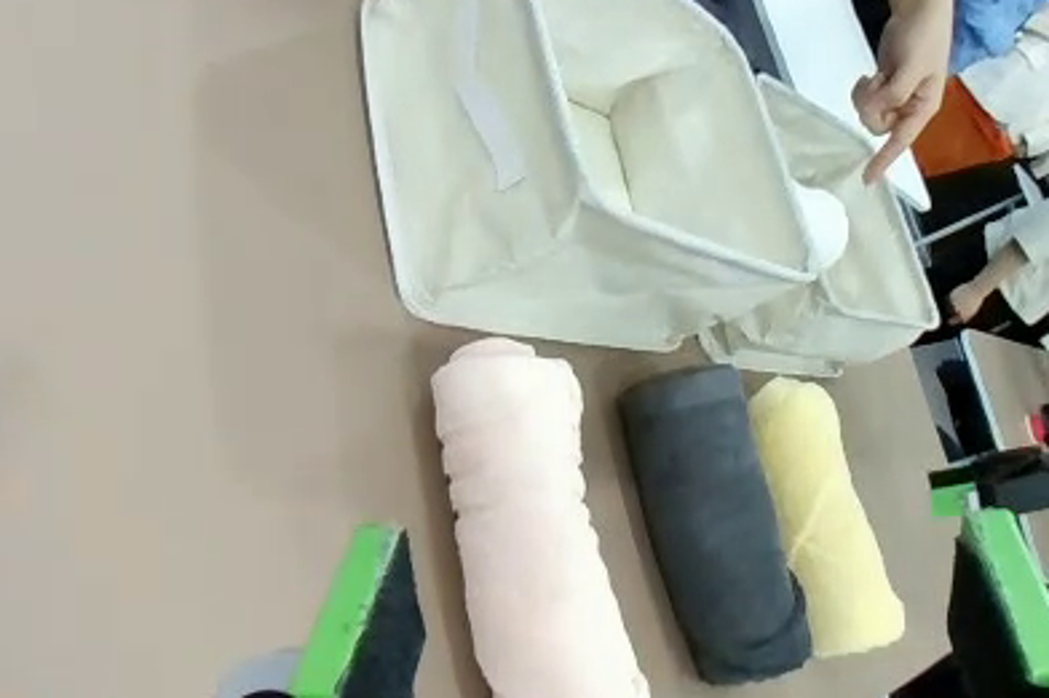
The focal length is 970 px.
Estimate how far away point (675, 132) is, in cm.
75.1
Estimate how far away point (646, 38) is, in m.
0.701
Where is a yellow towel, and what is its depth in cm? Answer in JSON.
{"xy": [828, 514], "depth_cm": 71.9}
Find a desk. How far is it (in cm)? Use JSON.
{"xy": [116, 314], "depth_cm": 36.0}
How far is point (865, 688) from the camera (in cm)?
77.9
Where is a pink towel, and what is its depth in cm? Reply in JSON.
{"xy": [536, 554], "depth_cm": 43.7}
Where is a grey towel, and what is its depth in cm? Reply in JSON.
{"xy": [718, 522], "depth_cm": 58.2}
